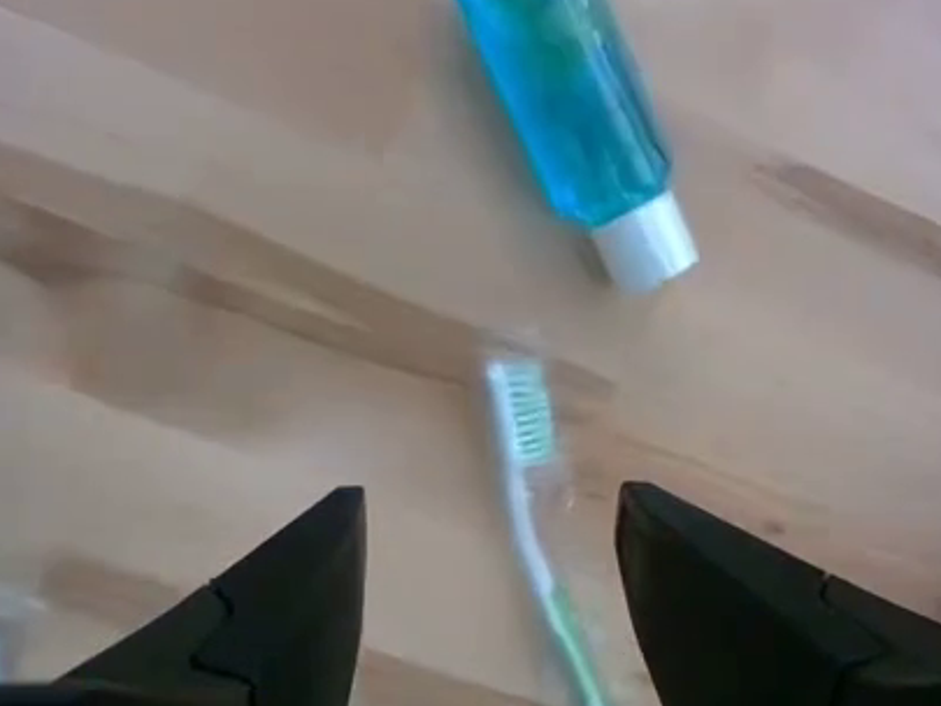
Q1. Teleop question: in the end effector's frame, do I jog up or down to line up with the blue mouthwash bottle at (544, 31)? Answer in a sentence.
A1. Go up.

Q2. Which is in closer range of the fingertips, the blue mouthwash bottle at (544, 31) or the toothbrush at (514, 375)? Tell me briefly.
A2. Should be the toothbrush.

